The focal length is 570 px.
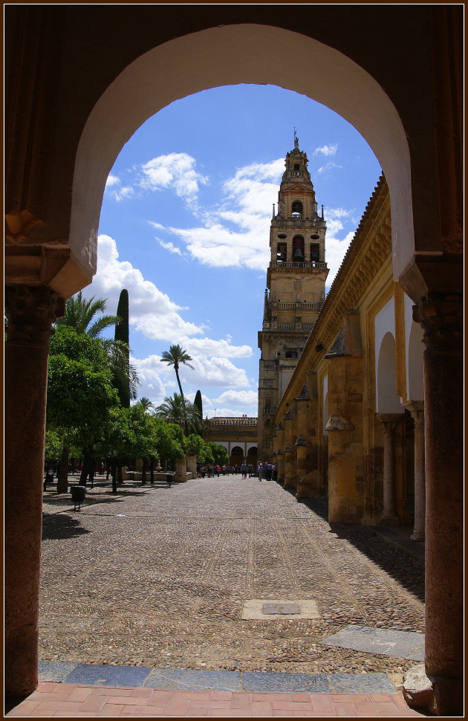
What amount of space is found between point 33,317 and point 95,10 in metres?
2.25

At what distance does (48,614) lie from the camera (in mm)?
5773

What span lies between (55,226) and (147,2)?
164cm

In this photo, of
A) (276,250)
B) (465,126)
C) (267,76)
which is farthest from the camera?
(276,250)

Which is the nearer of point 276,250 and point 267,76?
point 267,76

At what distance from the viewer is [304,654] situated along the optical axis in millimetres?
4602

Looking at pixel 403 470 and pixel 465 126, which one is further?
pixel 403 470

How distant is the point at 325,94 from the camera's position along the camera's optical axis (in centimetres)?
482

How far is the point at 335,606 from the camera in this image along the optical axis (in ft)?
20.0

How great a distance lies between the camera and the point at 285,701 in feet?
11.8

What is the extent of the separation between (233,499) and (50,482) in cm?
1610

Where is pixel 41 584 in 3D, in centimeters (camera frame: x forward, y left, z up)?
(718, 243, -283)

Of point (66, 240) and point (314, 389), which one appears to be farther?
point (314, 389)

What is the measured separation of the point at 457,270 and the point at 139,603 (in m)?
4.75

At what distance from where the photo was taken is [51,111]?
3.92 metres

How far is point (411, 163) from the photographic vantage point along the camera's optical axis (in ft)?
13.1

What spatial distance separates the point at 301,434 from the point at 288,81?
1957 cm

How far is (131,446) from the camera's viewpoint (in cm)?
2505

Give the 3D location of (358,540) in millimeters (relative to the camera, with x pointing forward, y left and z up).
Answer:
(11156, -2443, -3537)

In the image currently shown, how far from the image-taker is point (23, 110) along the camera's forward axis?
3.86 m

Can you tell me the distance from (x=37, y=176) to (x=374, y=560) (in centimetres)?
768

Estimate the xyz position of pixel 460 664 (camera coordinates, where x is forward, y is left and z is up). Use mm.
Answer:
(3479, -1385, -1862)

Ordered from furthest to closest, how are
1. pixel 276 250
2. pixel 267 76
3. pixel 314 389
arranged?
pixel 276 250 → pixel 314 389 → pixel 267 76
